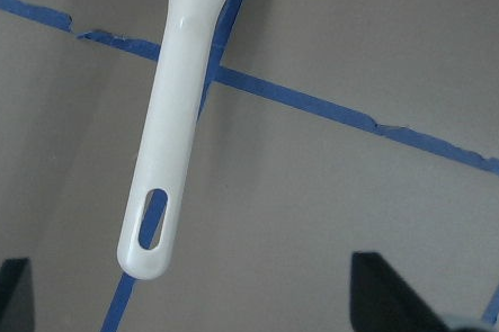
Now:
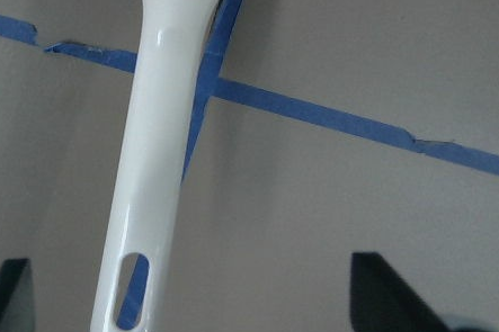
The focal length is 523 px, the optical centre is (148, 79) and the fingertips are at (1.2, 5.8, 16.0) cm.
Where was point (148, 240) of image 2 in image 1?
[167, 180]
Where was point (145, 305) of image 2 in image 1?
[164, 229]
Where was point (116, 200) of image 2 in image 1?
[143, 148]
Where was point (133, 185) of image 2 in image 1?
[157, 137]
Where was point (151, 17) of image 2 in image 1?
[175, 7]
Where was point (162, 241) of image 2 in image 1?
[179, 181]
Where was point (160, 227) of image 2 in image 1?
[177, 171]
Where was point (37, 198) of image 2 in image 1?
[62, 162]
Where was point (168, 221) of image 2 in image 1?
[184, 165]
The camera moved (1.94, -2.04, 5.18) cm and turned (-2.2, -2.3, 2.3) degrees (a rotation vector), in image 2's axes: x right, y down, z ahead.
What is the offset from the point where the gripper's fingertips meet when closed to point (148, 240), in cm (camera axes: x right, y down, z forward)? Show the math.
In image 1: (167, 180)
Lens distortion: small
Corrected for the turn = (167, 180) rotated by (2.2, 2.3, -2.3) degrees = (191, 158)
Disparity in y = 158 − 240 = -82 px
Pixels from centre = 158 − 79 = 79 px
Depth = (focal length × move down − pixels from centre × move ahead) / disparity = (523 × (-2.04) − 79 × 5.18) / (-82) = (-1066.92 − 409.22) / (-82) = -1476.14 / (-82) = 18.0 cm
Right of the camera = (x − centre x) × depth / focal length = (148 − 148) × 18.0 / 523 = 0.0 cm
Down from the camera = (y − centre y) × depth / focal length = (240 − 79) × 18.0 / 523 = 5.5 cm
From the fingertips = (right, down, depth) − fingertips = (0.0, 5.5, 18.0) − (1.2, 5.8, 16.0) = (-1.2, -0.3, 2.0) cm
Between the fingers? no
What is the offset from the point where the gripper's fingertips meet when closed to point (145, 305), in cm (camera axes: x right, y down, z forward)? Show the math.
In image 1: (164, 229)
Lens distortion: small
Corrected for the turn = (164, 229) rotated by (2.2, 2.3, -2.3) degrees = (190, 207)
Disparity in y = 207 − 305 = -98 px
Pixels from centre = 207 − 79 = 128 px
Depth = (focal length × move down − pixels from centre × move ahead) / disparity = (523 × (-2.04) − 128 × 5.18) / (-98) = (-1066.92 − 663.04) / (-98) = -1729.96 / (-98) = 17.7 cm
Right of the camera = (x − centre x) × depth / focal length = (145 − 148) × 17.7 / 523 = -0.1 cm
Down from the camera = (y − centre y) × depth / focal length = (305 − 79) × 17.7 / 523 = 7.6 cm
From the fingertips = (right, down, depth) − fingertips = (-0.1, 7.6, 17.7) − (1.2, 5.8, 16.0) = (-1.3, 1.8, 1.7) cm
Between the fingers? no
